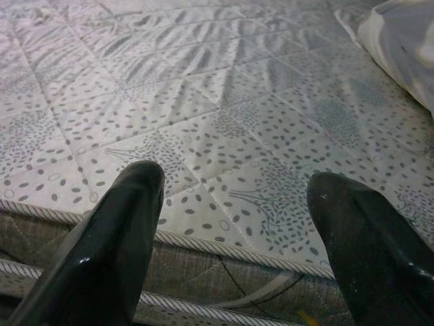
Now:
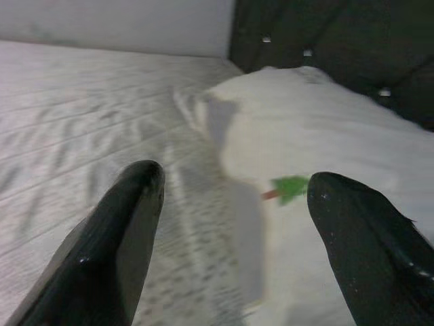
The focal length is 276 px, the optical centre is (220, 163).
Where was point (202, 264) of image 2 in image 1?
[383, 162]
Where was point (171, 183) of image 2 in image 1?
[342, 90]
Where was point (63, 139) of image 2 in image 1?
[239, 36]
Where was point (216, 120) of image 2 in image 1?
[409, 32]
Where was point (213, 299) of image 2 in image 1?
[397, 191]
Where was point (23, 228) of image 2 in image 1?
[225, 96]
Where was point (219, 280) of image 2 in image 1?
[401, 180]
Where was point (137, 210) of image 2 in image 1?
on the gripper
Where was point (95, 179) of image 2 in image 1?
[274, 73]
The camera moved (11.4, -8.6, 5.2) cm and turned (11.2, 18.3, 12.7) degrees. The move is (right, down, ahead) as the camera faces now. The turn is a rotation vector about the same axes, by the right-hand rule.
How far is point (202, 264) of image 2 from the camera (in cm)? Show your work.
Same point in image 1: (383, 162)
Lens distortion: small
Without the rotation = (383, 162) rotated by (-11.2, -18.3, -12.7) degrees = (283, 190)
Disparity in x = 283 - 202 = 81 px
Pixels from centre = 283 - 220 = 63 px
Depth = (focal length × move right - pixels from centre × move ahead) / disparity = (276 × 11.4 - 63 × 5.2) / 81 = (3146.4 - 327.6) / 81 = 2818.8 / 81 = 34.8 cm
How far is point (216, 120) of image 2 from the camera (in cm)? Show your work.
Same point in image 1: (409, 32)
Lens distortion: small
Without the rotation = (409, 32) rotated by (-11.2, -18.3, -12.7) degrees = (271, 83)
Disparity in x = 271 - 216 = 55 px
Pixels from centre = 271 - 220 = 51 px
Depth = (focal length × move right - pixels from centre × move ahead) / disparity = (276 × 11.4 - 51 × 5.2) / 55 = (3146.4 - 265.2) / 55 = 2881.2 / 55 = 52.4 cm
